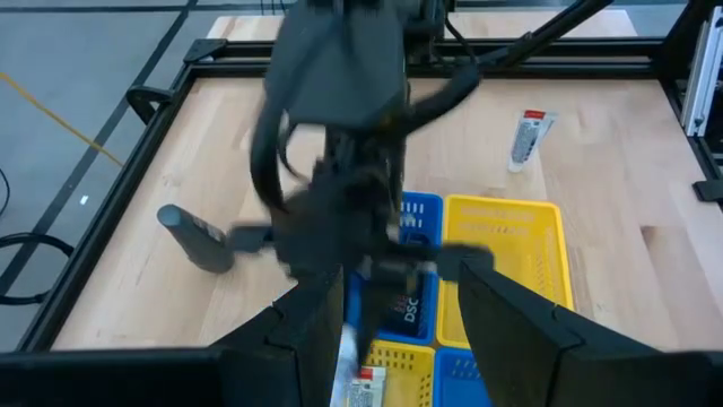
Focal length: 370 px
Query: Is the yellow basket at (515, 226) still farther away than 4 inches along the line the tool tip is pointing?
(A) Yes
(B) No
Result: (A) Yes
Query: The gripper needs to line up with the yellow basket at (515, 226); what side-to-side move does that take?
(A) right by 5.9 inches
(B) left by 5.9 inches
Result: (A) right by 5.9 inches
Query: Homework: given the wrist camera view, must the robot's hand move up or down to point directly at the small pale tube?
(A) up
(B) down
Result: (A) up
Query: The small pale tube, relative to the gripper: left side or right side?
(A) right
(B) left
Result: (A) right
Query: What is the forward (approach-axis) distance from the jaw tips to the small pale tube?
(A) 5.9 inches
(B) 8.3 inches
(C) 4.2 inches
(D) 11.6 inches
Result: (D) 11.6 inches
